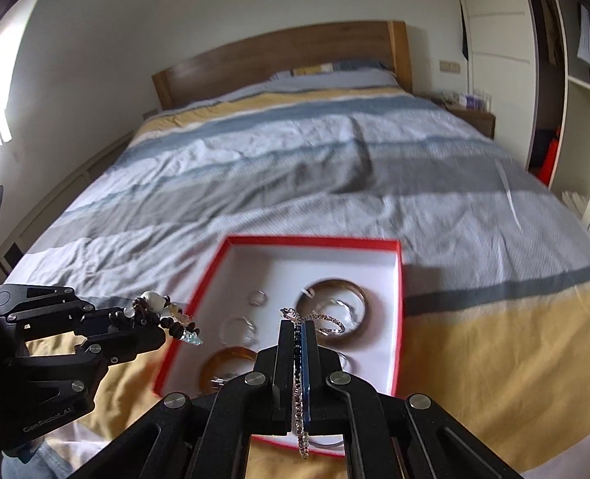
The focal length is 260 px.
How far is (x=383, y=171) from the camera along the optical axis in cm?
42.9

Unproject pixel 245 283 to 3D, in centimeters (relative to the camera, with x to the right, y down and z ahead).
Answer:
(-5.9, 5.2, 29.7)

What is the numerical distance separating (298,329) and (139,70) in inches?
93.10

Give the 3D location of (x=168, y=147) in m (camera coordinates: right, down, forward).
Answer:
(-0.583, -0.438, 1.033)

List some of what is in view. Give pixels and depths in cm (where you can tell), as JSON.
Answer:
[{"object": "nightstand", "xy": [474, 115], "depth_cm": 117.3}, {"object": "amber bangle", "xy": [216, 365]}, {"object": "box", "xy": [312, 240], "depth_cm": 28.0}, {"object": "chain", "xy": [302, 439]}, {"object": "wooden headboard", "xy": [283, 57], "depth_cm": 140.9}, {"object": "bracelet", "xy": [154, 300]}]

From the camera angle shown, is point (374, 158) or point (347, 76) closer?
point (374, 158)

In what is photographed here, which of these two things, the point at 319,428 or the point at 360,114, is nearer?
the point at 319,428

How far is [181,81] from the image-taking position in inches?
60.98

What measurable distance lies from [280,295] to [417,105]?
93.4cm

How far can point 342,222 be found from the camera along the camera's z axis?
0.335 metres

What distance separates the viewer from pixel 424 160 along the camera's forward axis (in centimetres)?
44.3

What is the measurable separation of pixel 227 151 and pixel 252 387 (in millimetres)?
736

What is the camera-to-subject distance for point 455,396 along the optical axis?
0.486 feet

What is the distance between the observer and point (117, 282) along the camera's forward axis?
1.126ft

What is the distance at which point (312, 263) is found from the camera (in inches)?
11.64

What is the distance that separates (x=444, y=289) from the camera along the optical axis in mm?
227

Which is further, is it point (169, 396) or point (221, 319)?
point (221, 319)

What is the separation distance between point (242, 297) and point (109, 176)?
46.09 inches
